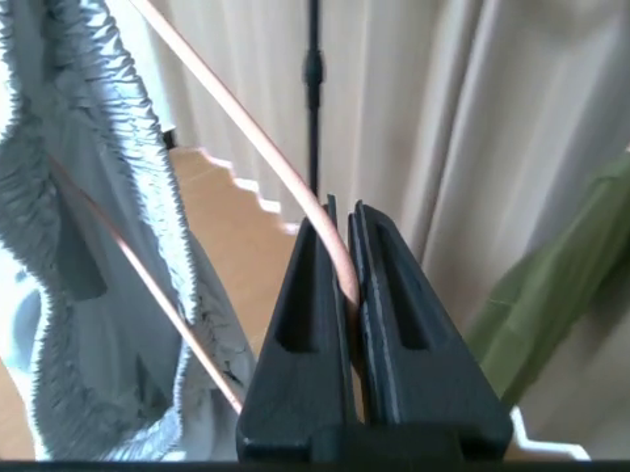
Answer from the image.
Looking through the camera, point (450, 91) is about 749 millimetres away.
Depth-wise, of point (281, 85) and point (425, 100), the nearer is point (425, 100).
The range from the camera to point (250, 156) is 1397 millimetres.
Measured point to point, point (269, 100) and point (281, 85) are 57 millimetres apart.
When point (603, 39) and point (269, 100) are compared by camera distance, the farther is point (269, 100).
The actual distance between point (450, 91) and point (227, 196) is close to 1103 millimetres.
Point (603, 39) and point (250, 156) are 1036 millimetres apart.
